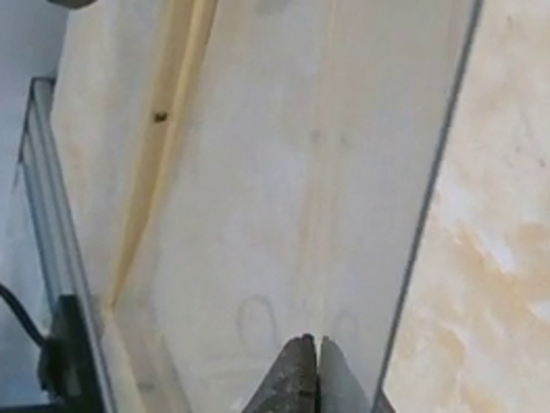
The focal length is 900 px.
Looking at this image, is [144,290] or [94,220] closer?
[144,290]

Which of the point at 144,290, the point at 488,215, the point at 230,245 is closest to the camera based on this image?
the point at 488,215

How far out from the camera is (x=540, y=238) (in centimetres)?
18.3

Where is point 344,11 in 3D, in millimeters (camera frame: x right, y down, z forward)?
(21, -57, 267)

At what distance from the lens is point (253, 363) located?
317 mm

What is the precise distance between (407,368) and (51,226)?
1.464 feet

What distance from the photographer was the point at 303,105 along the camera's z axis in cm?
28.7

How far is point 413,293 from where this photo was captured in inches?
8.91

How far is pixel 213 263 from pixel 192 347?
1.68 inches

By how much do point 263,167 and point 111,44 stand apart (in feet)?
0.725

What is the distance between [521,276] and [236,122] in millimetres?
169

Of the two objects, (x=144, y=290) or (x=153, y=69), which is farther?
(x=144, y=290)

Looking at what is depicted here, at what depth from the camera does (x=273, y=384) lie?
120 millimetres

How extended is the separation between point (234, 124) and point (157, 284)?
11.1 centimetres

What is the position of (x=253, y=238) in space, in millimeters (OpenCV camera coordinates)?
(-7, 12, 321)

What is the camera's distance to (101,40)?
529 mm

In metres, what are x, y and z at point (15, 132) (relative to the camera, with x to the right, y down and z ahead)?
(-0.203, -0.058, 0.732)

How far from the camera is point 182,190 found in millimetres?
390

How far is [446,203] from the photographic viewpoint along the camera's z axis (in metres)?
0.214

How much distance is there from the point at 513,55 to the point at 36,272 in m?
0.532

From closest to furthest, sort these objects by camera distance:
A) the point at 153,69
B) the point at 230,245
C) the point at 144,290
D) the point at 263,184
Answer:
the point at 263,184
the point at 230,245
the point at 153,69
the point at 144,290

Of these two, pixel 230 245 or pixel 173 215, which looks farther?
pixel 173 215

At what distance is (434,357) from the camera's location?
217mm
